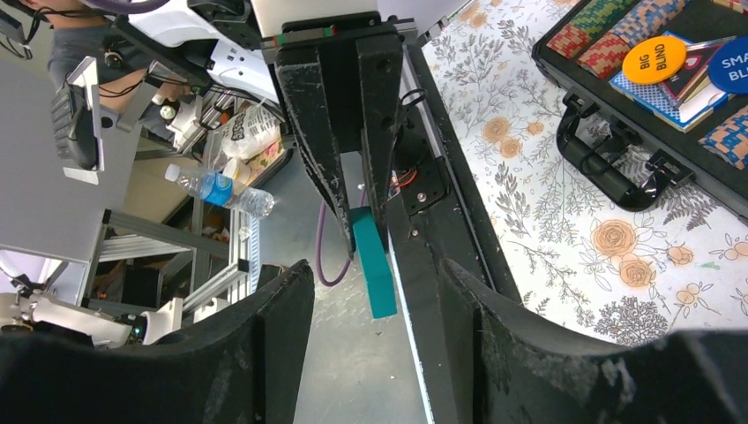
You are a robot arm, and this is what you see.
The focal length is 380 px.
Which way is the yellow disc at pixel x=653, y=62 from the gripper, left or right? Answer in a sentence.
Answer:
The lateral correction needed for the yellow disc at pixel x=653, y=62 is to the right.
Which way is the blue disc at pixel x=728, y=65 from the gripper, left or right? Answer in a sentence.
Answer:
The lateral correction needed for the blue disc at pixel x=728, y=65 is to the right.
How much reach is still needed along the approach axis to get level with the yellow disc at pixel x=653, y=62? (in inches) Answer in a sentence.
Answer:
Measured along the approach axis, the fingertips are short of the yellow disc at pixel x=653, y=62 by 10.0 inches.
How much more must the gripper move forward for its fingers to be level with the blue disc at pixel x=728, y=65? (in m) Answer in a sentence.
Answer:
The remaining forward travel before the fingers are even with the blue disc at pixel x=728, y=65 is 0.217 metres.
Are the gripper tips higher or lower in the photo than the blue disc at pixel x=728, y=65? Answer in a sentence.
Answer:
The gripper tips are lower in the photo.
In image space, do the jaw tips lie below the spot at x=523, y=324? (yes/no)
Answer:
No.
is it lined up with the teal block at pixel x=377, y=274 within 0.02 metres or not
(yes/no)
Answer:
no
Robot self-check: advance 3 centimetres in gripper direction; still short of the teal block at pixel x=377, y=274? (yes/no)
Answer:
no
